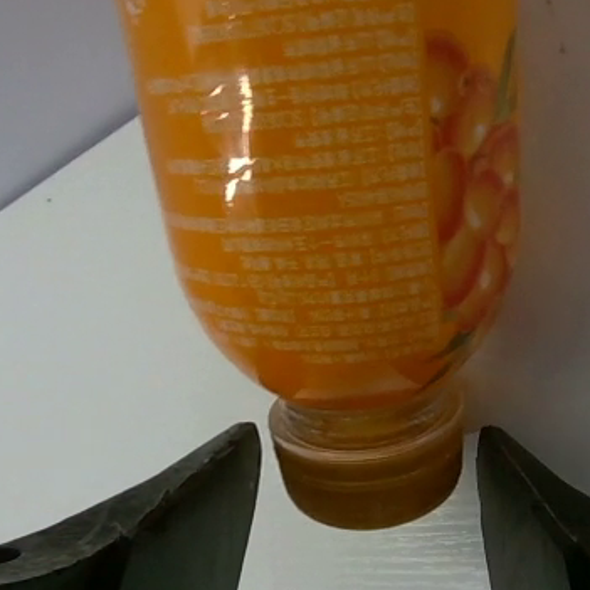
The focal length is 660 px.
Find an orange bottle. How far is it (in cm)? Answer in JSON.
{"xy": [330, 100], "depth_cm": 8.5}
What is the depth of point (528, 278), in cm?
13.9
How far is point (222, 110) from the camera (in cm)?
8.7
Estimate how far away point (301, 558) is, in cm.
18.5
